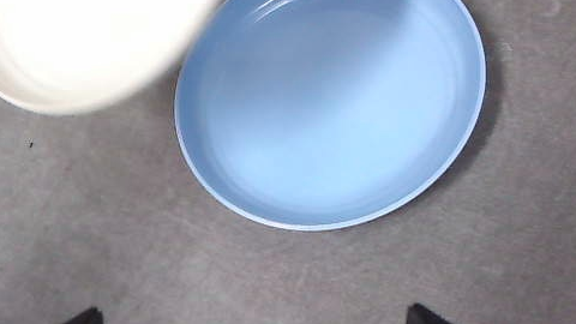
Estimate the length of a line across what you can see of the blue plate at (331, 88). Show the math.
Physical size ≈ 19.8 cm
Edges: (180, 141), (480, 41)
Size in pixels = √((480 - 180)² + (141 - 41)²) = 316 px
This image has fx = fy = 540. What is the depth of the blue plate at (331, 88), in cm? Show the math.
Distance = focal length · physical size / size in pixels = 540 · 19.8 / 316 = 33.8 cm
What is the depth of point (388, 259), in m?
0.325
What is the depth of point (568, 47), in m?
0.337
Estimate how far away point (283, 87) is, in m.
0.378
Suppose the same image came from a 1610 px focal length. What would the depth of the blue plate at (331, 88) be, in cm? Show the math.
Distance = focal length · physical size / size in pixels = 1610 · 19.8 / 316 = 100.9 cm
